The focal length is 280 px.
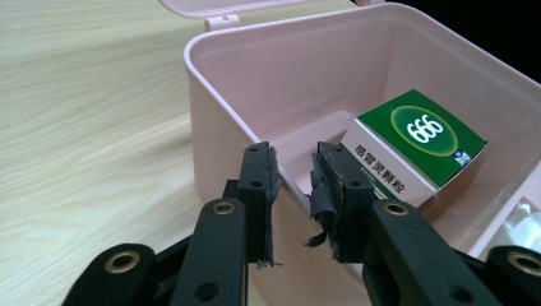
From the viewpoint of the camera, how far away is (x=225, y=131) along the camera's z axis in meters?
0.122

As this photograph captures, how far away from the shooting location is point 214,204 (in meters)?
0.071

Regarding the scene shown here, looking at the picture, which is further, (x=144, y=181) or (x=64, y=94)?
(x=64, y=94)

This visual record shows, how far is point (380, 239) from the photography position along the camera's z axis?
0.213ft

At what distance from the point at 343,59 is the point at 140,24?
0.918 ft

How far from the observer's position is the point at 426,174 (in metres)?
0.188

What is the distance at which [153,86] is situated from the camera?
302mm

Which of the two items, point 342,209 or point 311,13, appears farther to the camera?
point 311,13

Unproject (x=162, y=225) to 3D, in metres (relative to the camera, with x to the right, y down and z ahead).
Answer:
(-0.083, 0.055, 0.212)

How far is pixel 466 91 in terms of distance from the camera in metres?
0.230

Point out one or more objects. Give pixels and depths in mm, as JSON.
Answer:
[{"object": "green carton", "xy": [414, 147], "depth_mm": 202}]

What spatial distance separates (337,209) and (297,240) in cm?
2.8

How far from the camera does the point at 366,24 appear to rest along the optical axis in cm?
24.2

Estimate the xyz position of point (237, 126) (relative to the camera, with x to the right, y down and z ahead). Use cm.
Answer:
(-1.2, -1.0, 10.0)

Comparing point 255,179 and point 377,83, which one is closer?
point 255,179

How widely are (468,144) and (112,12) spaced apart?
443 millimetres

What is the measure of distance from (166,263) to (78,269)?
16.5cm

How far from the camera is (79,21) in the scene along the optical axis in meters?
0.347
